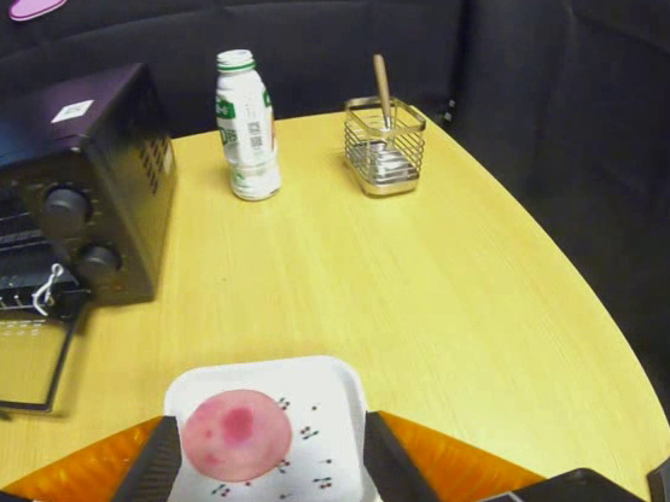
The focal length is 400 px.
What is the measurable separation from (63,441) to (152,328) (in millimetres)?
150

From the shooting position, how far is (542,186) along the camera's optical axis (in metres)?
0.835

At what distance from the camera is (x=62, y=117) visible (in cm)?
25.8

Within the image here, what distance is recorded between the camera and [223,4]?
0.566m

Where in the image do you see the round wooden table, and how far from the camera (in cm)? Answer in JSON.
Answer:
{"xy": [456, 319], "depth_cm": 34.8}

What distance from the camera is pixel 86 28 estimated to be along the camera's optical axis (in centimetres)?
48.8

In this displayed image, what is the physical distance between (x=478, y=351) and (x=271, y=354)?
7.12 inches

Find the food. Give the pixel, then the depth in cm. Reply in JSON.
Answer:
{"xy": [234, 433], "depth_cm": 25.6}

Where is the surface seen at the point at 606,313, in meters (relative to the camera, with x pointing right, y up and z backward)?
(0.300, -0.072, -0.352)

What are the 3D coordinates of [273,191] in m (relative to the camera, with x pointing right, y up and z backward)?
(-0.075, 0.085, -0.480)

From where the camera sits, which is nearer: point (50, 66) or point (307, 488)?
point (307, 488)

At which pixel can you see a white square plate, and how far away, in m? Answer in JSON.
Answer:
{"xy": [324, 488], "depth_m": 0.234}

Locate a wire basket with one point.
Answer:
[386,147]

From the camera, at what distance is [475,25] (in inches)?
29.30

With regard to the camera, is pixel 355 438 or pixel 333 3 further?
pixel 333 3

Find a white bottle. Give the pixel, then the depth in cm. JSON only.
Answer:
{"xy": [246, 128], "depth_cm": 40.6}

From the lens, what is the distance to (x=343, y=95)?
2.666ft

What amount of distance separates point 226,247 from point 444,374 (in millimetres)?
263

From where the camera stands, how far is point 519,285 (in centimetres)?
37.7

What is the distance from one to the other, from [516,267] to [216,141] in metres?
0.481

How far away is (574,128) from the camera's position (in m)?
0.693

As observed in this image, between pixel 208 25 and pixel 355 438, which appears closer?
pixel 355 438
